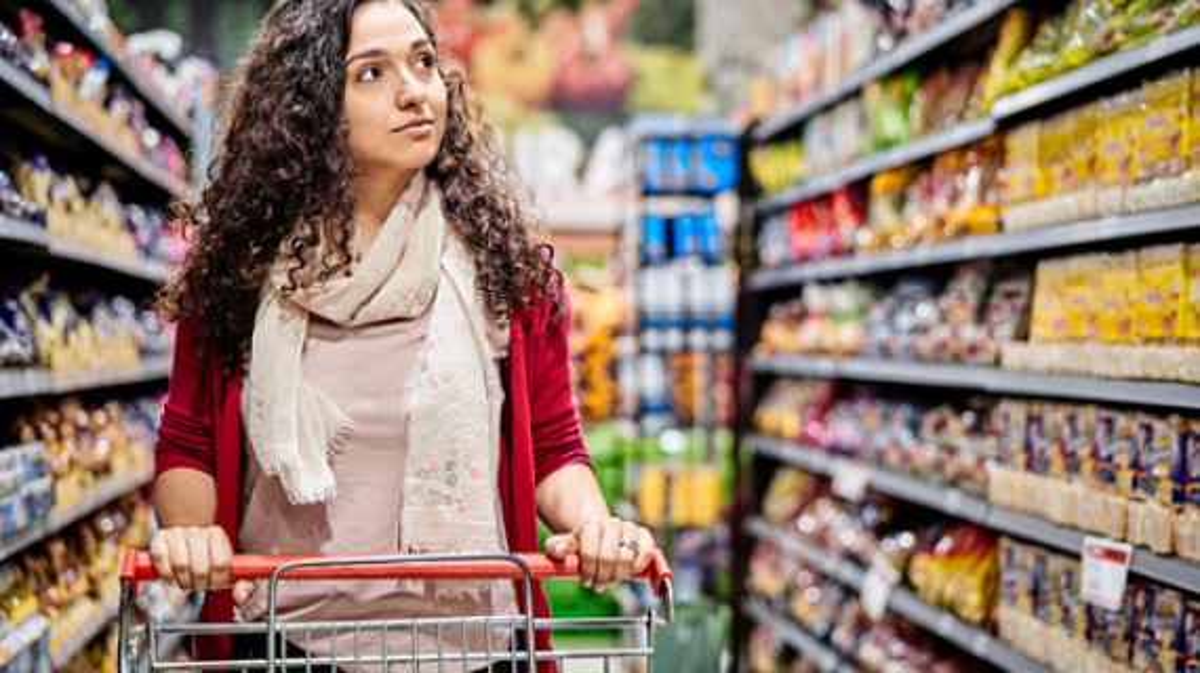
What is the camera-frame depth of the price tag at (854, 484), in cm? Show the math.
Edge pixels: (855, 462), (845, 498)
Actual size parallel to the image plane ≈ 12.7 cm
Apparent size = √((855 - 845)² + (498 - 462)²) = 37 px
Focal length ≈ 970 px
Distance = focal length · actual size / apparent size = 970 · 12.7 / 37 = 332.9 cm
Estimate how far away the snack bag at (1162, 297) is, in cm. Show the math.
Edge pixels: (1162, 244), (1157, 339)
Actual size parallel to the image plane ≈ 19.4 cm
Apparent size = √((1162 - 1157)² + (339 - 244)²) = 95 px
Distance = focal length · actual size / apparent size = 970 · 19.4 / 95 = 198.1 cm
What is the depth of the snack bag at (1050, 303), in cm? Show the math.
Edge pixels: (1048, 259), (1048, 339)
Actual size parallel to the image plane ≈ 19.5 cm
Apparent size = 339 - 259 = 80 px
Distance = focal length · actual size / apparent size = 970 · 19.5 / 80 = 236.4 cm
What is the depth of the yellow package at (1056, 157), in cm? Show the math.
Edge pixels: (1059, 113), (1058, 192)
Actual size parallel to the image plane ≈ 19.0 cm
Apparent size = √((1059 - 1058)² + (192 - 113)²) = 79 px
Distance = focal length · actual size / apparent size = 970 · 19.0 / 79 = 233.3 cm
